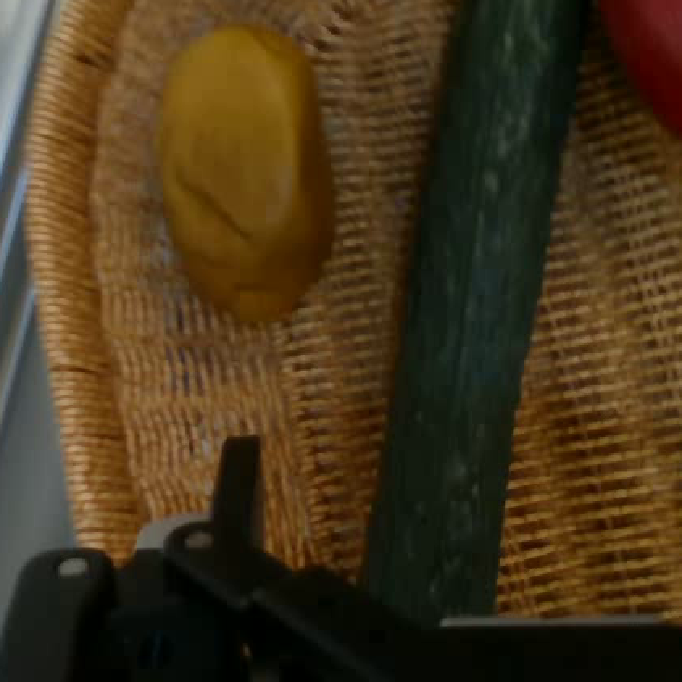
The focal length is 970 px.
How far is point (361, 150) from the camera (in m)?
0.326
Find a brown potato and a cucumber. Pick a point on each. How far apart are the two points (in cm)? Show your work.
Brown potato: pixel (245, 168), depth ≈ 28.5 cm
Cucumber: pixel (486, 265), depth ≈ 26.9 cm
Offset across the image ≈ 7.3 cm
Depth offset = 28.5 - 26.9 = 1.6 cm
Straight-line distance = sqrt(offset across the image^2 + depth offset^2) = sqrt(7.3^2 + 1.6^2) = 7.5 cm
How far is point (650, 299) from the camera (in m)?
0.291
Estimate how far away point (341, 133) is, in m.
0.328
